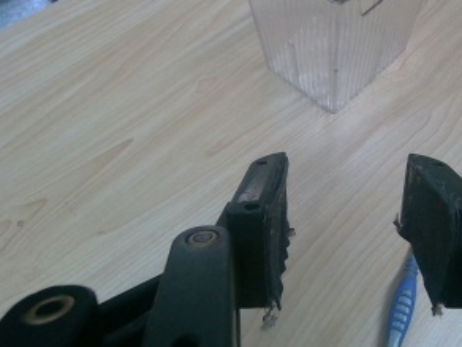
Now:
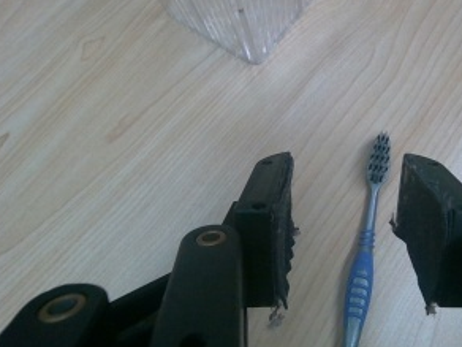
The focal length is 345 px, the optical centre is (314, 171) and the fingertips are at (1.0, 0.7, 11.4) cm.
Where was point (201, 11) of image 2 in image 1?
[299, 67]
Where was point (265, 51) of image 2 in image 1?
[342, 104]
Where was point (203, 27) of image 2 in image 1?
[296, 79]
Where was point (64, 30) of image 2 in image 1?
[186, 69]
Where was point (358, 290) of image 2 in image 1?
[401, 307]
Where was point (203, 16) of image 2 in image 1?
[300, 71]
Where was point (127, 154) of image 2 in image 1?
[220, 168]
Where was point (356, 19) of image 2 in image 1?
[418, 89]
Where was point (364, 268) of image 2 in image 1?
[409, 288]
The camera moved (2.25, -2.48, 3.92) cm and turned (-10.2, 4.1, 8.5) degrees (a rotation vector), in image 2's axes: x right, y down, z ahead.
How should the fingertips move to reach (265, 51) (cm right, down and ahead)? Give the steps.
Same point in image 1: (342, 104)
Lens distortion: small
Without the rotation = (342, 104) rotated by (10.2, -4.1, -8.5) degrees = (303, 36)
Parallax in x = 303 - 265 = 38 px
Pixels from centre = 303 - 314 = -11 px
Depth = (focal length * move right - pixels from centre * move ahead) / parallax = (345 * 2.25 - (-11) * 3.92) / 38 = (776.25 - (-43.12)) / 38 = 819.37 / 38 = 21.6 cm
Right of the camera = (x - centre x) * depth / focal length = (265 - 314) * 21.6 / 345 = -3.1 cm
Down from the camera = (y - centre y) * depth / focal length = (51 - 171) * 21.6 / 345 = -7.5 cm
From the fingertips = (right, down, depth) - fingertips = (-3.1, -7.5, 21.6) - (1.0, 0.7, 11.4) = (-4.1, -8.2, 10.2) cm
Between the fingers? no
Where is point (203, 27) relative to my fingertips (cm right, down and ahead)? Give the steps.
Same point in image 1: (296, 79)
Lens distortion: small
Without the rotation = (296, 79) rotated by (10.2, -4.1, -8.5) degrees = (250, 14)
Parallax in x = 250 - 203 = 47 px
Pixels from centre = 250 - 314 = -64 px
Depth = (focal length * move right - pixels from centre * move ahead) / parallax = (345 * 2.25 - (-64) * 3.92) / 47 = (776.25 - (-250.88)) / 47 = 1027.13 / 47 = 21.9 cm
Right of the camera = (x - centre x) * depth / focal length = (203 - 314) * 21.9 / 345 = -7.0 cm
Down from the camera = (y - centre y) * depth / focal length = (27 - 171) * 21.9 / 345 = -9.1 cm
From the fingertips = (right, down, depth) - fingertips = (-7.0, -9.1, 21.9) - (1.0, 0.7, 11.4) = (-8.0, -9.8, 10.5) cm
Between the fingers? no
